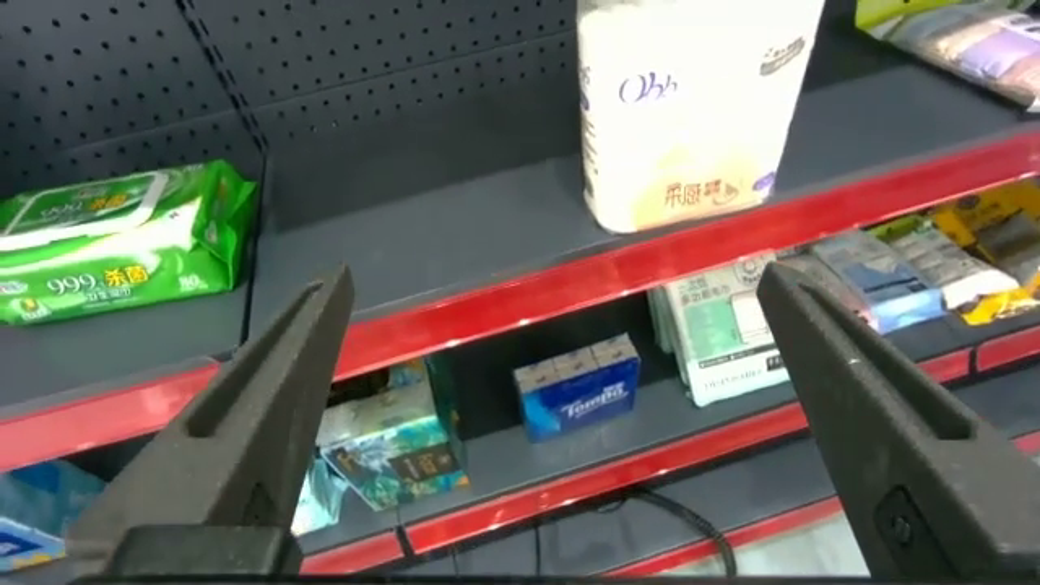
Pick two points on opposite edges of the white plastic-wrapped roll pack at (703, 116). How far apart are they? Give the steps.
Real span ≈ 15.1 cm
Edges: (582, 116), (792, 116)
Span in the image = 792 - 582 = 210 px
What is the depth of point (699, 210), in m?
0.43
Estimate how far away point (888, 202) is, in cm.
46.3
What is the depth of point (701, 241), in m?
0.43
